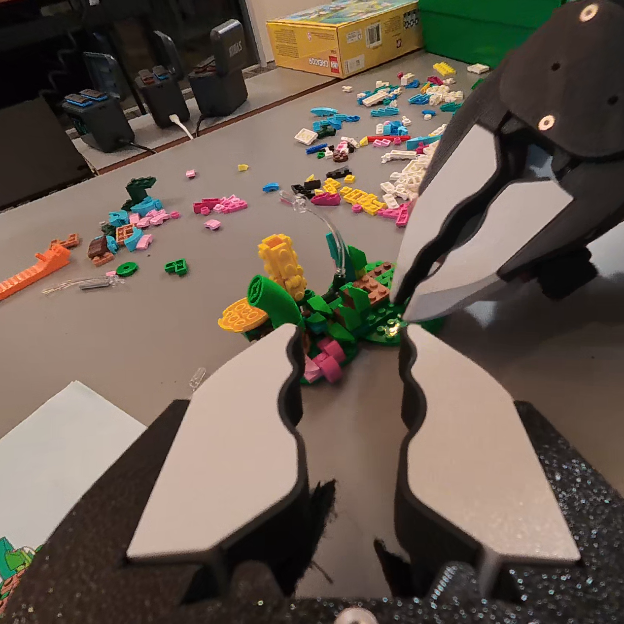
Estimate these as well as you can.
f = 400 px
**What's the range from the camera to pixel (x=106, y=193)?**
About 46.5 centimetres.

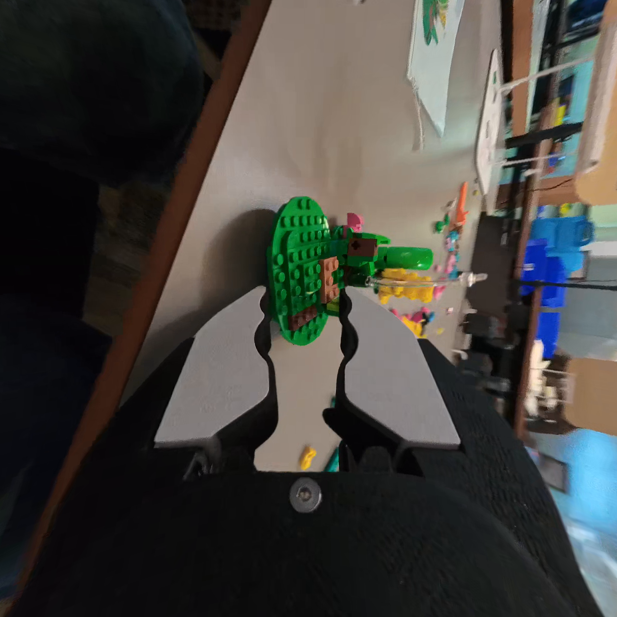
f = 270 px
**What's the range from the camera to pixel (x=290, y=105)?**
About 14.5 centimetres.

